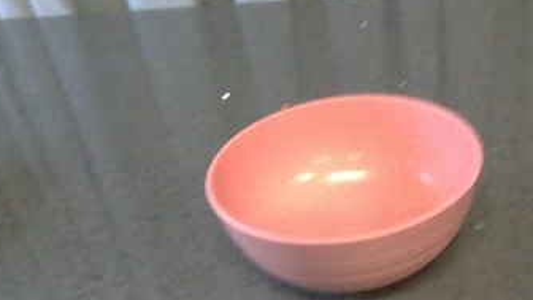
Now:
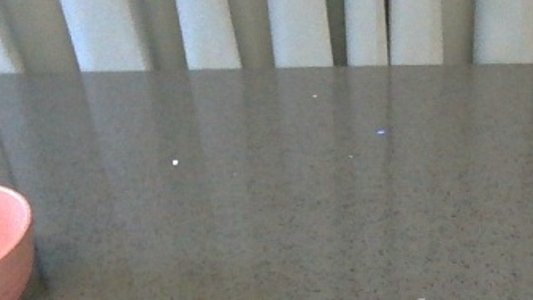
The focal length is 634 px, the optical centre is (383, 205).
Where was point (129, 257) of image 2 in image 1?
[184, 191]
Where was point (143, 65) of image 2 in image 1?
[191, 1]
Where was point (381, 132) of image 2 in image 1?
[434, 59]
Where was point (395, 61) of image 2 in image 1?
out of view
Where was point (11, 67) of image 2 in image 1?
[65, 9]
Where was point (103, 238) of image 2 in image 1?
[159, 173]
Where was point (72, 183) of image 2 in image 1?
[126, 120]
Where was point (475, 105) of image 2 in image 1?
[532, 28]
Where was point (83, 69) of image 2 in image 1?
[132, 8]
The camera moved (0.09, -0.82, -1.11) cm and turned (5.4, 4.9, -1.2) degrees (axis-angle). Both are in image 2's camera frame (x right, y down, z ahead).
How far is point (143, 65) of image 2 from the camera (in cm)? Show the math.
Same point in image 1: (191, 1)
Lens distortion: small
With the camera's turn undone = (191, 1) rotated by (-5.4, -4.9, 1.2) degrees = (140, 56)
Disparity in y = 56 - 65 = -9 px, too small to triangulate
Depth by eye ≈ 74.7 cm
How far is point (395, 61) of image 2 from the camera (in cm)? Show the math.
Same point in image 1: out of view, so can't triangulate
Depth by eye ≈ 74.2 cm
